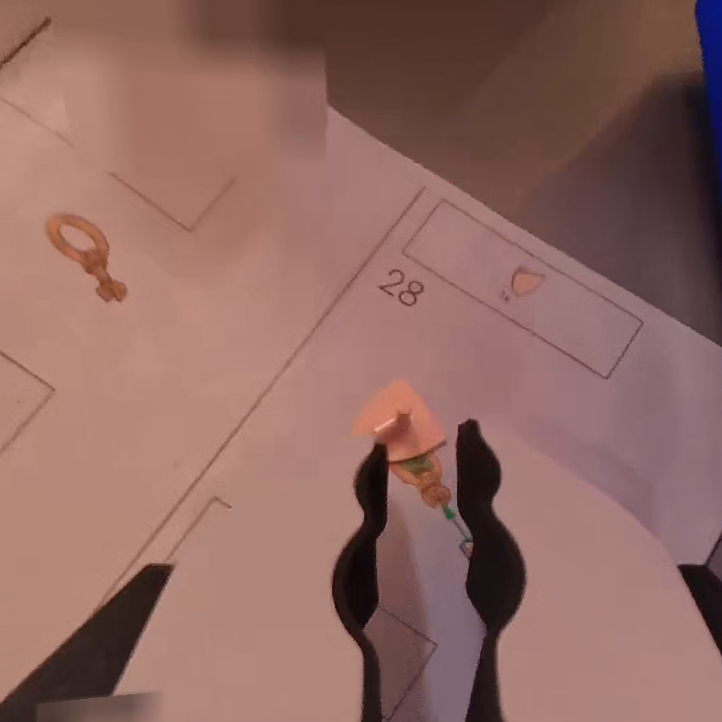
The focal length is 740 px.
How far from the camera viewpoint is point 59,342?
16.6cm

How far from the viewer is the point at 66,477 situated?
15.4 cm

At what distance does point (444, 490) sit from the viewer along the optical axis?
0.493ft

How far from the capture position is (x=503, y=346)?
16.4cm

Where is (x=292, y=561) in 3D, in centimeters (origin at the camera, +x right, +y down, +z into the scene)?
(-0.8, 2.6, 9.2)

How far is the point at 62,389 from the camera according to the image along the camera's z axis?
162 mm

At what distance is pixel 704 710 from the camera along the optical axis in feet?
0.217

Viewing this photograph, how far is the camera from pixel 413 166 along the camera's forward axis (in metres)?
0.184

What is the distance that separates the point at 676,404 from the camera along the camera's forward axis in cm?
15.6

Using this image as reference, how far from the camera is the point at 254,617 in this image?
8.3cm
